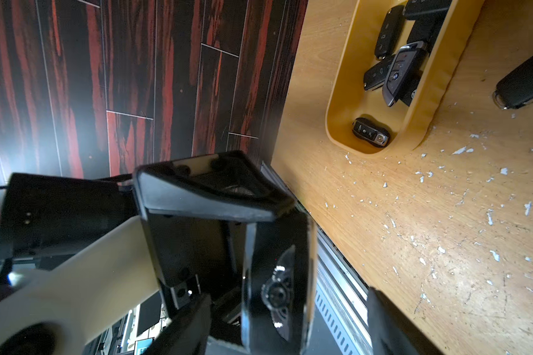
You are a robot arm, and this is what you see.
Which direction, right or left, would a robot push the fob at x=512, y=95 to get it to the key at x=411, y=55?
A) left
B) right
A

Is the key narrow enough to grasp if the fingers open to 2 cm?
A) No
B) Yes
A

